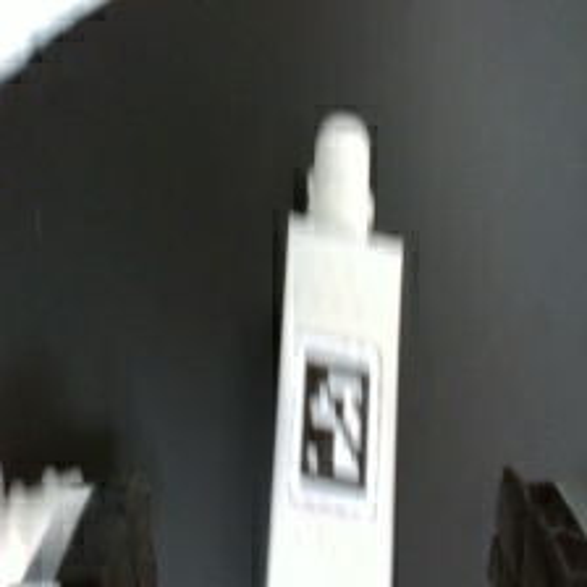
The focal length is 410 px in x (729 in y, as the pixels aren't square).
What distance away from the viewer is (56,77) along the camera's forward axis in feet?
0.52

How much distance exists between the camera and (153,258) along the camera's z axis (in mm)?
156

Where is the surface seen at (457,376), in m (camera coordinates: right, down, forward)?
(0.060, 0.018, 0.156)

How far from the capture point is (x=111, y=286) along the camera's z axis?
155 mm

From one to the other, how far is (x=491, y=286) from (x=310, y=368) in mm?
81

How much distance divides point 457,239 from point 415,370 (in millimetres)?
33

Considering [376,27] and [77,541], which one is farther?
[376,27]

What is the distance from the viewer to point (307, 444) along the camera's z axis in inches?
4.69

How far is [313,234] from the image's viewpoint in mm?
123

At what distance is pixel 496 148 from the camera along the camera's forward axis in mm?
162

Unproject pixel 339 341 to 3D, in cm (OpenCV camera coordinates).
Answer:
(1.2, 0.9, 12.2)

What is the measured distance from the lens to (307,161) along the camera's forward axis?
0.525ft

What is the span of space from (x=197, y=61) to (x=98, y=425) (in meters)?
0.09

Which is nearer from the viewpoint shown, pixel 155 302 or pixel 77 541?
pixel 77 541

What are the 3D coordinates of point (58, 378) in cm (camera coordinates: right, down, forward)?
(-8.7, 1.8, 15.2)

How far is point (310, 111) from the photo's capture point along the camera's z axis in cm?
16.1

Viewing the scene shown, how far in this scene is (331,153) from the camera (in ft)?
0.46

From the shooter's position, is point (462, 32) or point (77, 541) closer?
point (77, 541)

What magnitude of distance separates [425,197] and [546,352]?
0.183 ft

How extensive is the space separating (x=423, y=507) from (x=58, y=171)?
15.3cm

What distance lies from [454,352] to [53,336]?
5.86 inches
